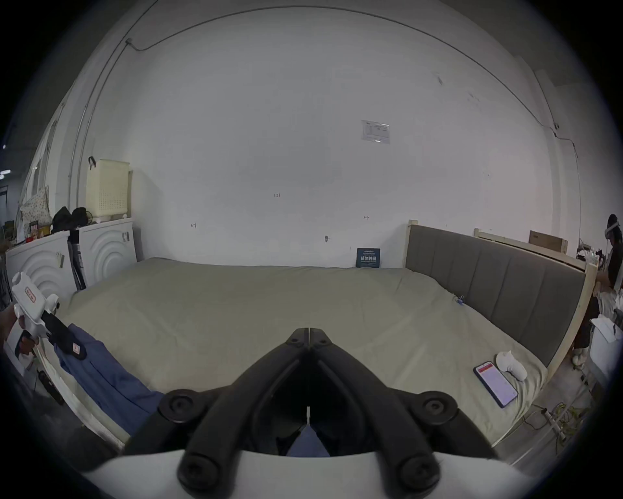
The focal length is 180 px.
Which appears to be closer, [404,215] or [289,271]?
[289,271]

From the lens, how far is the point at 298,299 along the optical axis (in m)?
0.747

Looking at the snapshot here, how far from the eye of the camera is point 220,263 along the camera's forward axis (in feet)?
4.042

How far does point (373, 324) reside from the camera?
0.560 metres

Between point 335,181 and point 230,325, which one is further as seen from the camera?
point 335,181

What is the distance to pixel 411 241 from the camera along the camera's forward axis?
1133 millimetres

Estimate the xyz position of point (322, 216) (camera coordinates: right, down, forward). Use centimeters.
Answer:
(6.8, -21.8, 120.1)

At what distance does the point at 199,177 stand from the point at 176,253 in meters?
0.617

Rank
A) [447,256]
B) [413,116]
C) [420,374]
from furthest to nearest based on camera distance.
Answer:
[413,116], [447,256], [420,374]

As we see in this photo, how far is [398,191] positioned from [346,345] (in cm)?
111.4

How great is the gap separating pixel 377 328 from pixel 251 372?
1.854 feet

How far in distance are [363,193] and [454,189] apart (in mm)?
848

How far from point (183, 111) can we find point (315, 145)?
45.20 inches

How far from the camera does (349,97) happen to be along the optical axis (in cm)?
101.5

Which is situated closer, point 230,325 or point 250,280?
point 230,325

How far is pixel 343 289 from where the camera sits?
0.847m

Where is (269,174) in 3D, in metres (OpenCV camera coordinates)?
(-0.277, -0.492, 1.128)

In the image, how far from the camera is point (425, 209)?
1.210 m

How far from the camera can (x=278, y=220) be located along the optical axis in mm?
1193

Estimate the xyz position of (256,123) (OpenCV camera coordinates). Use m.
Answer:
(-0.378, -0.871, 1.042)

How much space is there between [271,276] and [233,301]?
33.8cm

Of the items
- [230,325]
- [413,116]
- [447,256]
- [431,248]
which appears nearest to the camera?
[230,325]

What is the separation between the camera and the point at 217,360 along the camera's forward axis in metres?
0.370
